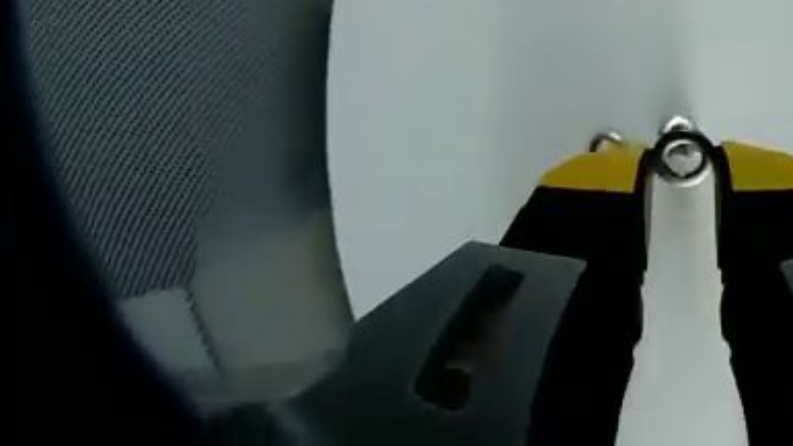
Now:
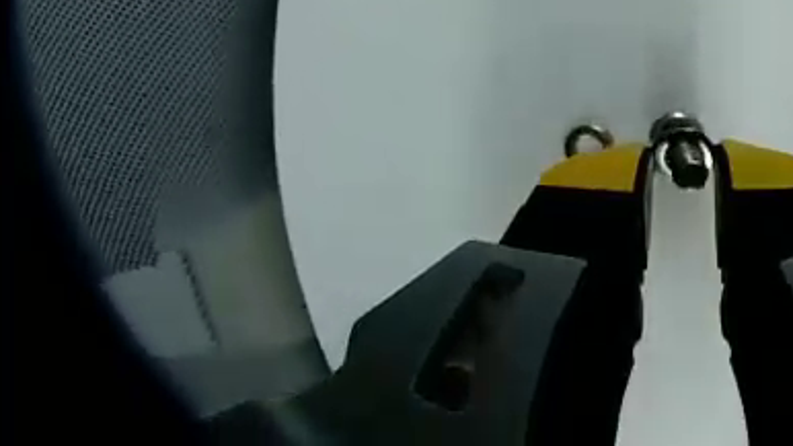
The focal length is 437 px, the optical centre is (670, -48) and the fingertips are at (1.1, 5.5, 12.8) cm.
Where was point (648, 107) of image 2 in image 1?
[654, 122]
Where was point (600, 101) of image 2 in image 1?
[612, 117]
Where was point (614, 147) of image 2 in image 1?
[622, 151]
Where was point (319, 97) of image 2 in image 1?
[370, 124]
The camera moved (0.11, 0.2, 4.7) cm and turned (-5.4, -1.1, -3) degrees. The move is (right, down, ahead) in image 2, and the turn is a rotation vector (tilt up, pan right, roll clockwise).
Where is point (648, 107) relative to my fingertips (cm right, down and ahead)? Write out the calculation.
In image 1: (654, 122)
Lens distortion: too large to triangulate
Depth by eye ≈ 16.1 cm
Right of the camera ≈ -0.8 cm
Down from the camera ≈ 6.0 cm
From the fingertips = (right, down, depth) - fingertips = (-0.8, 6.0, 16.1) - (1.1, 5.5, 12.8) = (-1.9, 0.5, 3.3) cm
Is that point where the fingertips would close? no
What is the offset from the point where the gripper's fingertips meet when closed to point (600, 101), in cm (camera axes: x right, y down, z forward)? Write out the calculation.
In image 1: (612, 117)
Lens distortion: too large to triangulate
Depth by eye ≈ 16.1 cm
Right of the camera ≈ -2.7 cm
Down from the camera ≈ 5.8 cm
From the fingertips = (right, down, depth) - fingertips = (-2.7, 5.8, 16.1) - (1.1, 5.5, 12.8) = (-3.8, 0.3, 3.3) cm
Is that point where the fingertips would close? no
